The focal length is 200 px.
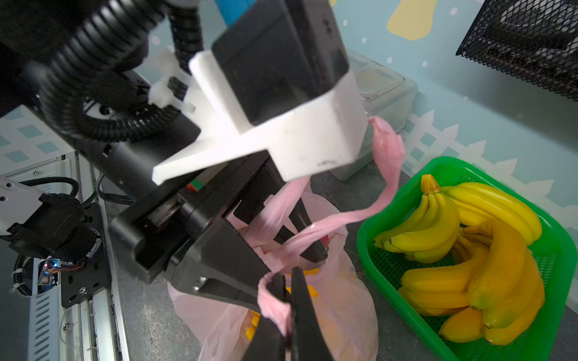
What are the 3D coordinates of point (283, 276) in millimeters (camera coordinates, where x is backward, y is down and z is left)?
(-89, 41, 1)

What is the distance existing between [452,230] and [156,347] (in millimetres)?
557

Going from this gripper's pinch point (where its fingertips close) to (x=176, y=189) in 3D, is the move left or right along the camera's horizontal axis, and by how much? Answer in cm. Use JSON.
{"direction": "left", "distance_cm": 5.5}

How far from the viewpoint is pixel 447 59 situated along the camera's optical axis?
0.444 meters

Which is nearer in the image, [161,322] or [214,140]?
[214,140]

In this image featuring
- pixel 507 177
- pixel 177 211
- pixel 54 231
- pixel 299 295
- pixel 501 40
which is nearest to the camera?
pixel 299 295

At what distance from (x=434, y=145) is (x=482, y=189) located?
5.95 inches

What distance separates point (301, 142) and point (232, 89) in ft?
0.090

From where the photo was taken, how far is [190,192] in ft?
0.341

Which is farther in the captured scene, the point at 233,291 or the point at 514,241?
the point at 514,241

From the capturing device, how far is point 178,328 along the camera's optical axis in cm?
34.8

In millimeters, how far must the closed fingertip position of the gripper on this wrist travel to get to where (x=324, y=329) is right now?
134

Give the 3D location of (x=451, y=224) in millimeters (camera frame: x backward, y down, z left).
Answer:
(-386, 89, -319)

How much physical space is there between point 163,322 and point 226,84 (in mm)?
436

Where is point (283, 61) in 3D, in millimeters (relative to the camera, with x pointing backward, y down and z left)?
(-56, -29, 0)

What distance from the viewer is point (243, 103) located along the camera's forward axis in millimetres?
66

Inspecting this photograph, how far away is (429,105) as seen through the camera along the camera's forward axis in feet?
1.664

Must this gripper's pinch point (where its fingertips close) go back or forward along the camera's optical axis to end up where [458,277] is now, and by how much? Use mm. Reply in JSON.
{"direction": "forward", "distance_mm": 226}

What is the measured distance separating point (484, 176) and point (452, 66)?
243mm

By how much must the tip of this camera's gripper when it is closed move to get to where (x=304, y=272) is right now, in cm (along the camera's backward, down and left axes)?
(-10.9, 4.1, -2.0)

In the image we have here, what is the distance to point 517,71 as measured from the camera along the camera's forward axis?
0.254m

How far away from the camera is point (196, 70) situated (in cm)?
6.3

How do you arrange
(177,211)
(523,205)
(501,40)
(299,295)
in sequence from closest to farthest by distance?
(299,295) → (177,211) → (501,40) → (523,205)

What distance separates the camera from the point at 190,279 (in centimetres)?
11.0

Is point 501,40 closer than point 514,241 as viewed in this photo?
Yes

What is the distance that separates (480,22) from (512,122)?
0.857ft

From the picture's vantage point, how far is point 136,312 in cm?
35.8
